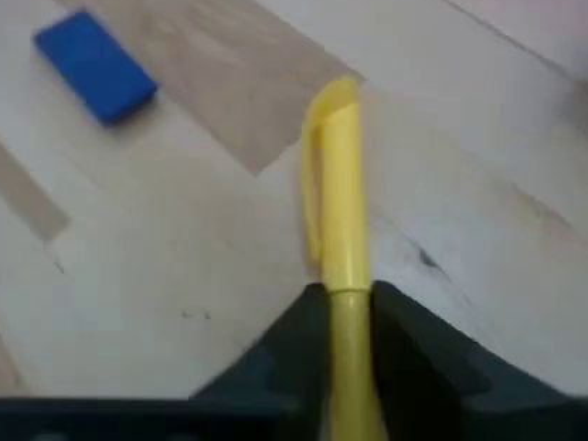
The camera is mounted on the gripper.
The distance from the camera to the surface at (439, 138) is 10.1 cm.
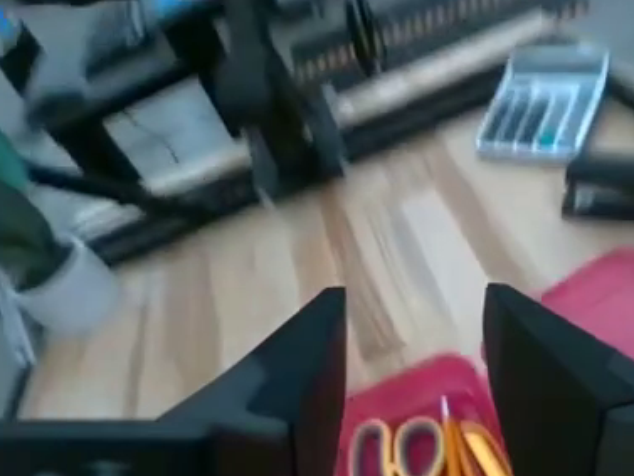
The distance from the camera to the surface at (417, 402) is 41.8 cm.
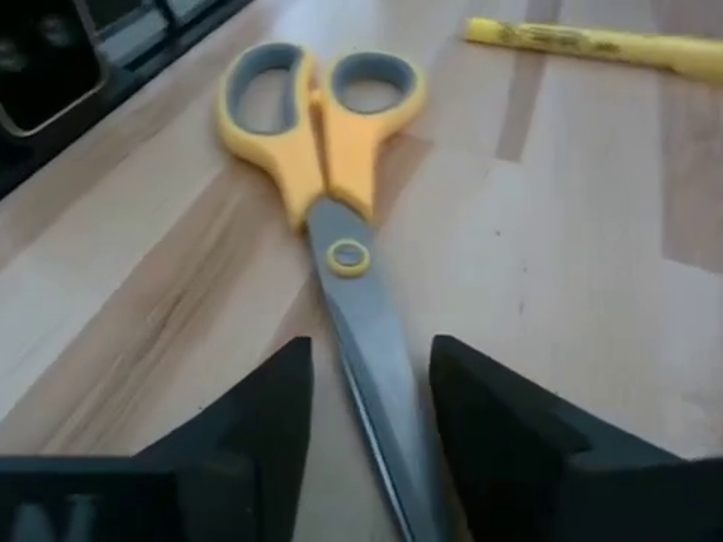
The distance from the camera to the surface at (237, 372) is 10.5 cm.
